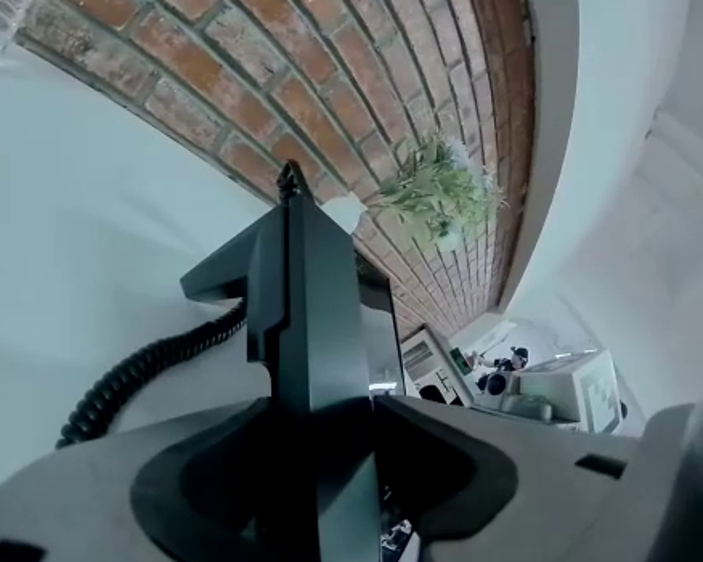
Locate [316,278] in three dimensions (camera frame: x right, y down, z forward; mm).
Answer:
(-14, -1, 102)

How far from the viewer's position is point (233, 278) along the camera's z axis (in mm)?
116

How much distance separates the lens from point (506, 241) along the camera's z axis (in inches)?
47.08

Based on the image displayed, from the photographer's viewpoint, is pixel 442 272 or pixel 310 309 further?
pixel 442 272

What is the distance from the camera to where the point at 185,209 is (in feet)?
0.649

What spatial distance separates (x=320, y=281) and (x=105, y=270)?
0.123 meters

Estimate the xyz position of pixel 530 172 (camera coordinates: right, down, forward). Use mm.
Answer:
(653, -384, 749)

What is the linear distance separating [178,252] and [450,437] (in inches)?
8.00

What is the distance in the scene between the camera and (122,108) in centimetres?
18.4

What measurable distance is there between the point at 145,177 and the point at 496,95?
702 mm

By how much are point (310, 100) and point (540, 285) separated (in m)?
2.216

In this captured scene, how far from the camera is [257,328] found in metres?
0.100

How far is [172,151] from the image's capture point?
0.237m

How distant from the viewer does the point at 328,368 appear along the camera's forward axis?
3.80 inches

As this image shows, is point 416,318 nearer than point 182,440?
No

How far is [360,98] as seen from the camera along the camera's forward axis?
346mm

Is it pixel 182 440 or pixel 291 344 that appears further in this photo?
pixel 291 344

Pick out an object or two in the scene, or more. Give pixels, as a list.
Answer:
- coiled cord (142,376)
